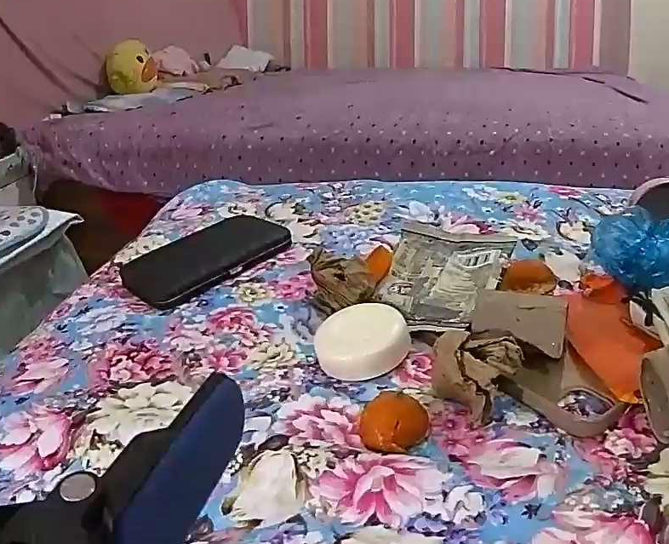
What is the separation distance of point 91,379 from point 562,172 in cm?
100.7

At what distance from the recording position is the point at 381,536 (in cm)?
21.0

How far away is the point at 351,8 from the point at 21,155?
219.2 cm

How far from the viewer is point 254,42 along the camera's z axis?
3076mm

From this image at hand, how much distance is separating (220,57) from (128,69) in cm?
108.4

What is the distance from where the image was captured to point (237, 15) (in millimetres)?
3019

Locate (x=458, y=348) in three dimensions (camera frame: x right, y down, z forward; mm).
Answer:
(63, 40, 265)

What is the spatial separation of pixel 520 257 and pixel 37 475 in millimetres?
402

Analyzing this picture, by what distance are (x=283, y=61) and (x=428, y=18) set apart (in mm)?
927

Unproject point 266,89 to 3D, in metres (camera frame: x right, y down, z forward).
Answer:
(-0.275, -0.672, 1.898)

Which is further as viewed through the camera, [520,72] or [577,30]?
[577,30]

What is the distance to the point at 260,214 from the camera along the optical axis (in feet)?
1.847

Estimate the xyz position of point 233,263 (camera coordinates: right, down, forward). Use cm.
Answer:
(-8.7, -0.6, 44.6)

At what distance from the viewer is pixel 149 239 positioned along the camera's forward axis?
0.518 m

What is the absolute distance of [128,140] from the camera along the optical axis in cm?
131.3

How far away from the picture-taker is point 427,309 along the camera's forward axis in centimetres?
35.6

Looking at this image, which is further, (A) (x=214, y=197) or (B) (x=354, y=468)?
(A) (x=214, y=197)

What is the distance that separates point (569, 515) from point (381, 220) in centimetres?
37.4

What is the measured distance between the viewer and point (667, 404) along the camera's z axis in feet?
0.703

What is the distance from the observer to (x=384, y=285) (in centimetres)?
39.6

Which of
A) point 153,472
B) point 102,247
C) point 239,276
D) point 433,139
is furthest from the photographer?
point 102,247

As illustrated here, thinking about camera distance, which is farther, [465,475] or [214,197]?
[214,197]

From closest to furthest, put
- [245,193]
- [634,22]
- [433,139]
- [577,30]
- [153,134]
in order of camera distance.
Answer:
[245,193]
[433,139]
[153,134]
[634,22]
[577,30]
